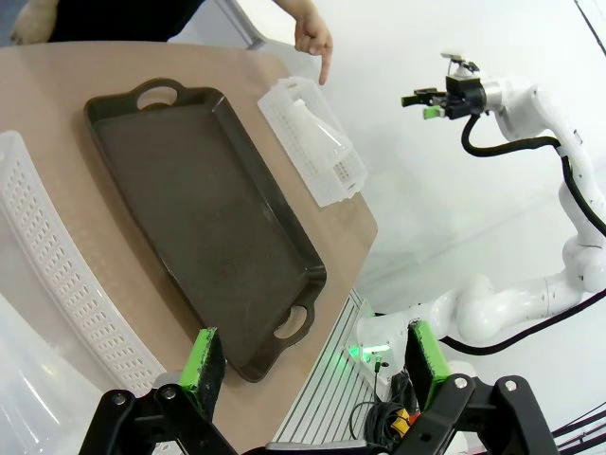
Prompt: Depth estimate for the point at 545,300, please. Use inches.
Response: 26.1 in.

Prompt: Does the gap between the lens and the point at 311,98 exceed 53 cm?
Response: Yes.

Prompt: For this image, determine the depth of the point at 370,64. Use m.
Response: 1.292 m.

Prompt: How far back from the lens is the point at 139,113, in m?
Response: 0.415 m.

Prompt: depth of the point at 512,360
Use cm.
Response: 137.9 cm.

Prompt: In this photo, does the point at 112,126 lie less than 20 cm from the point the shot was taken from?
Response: No.

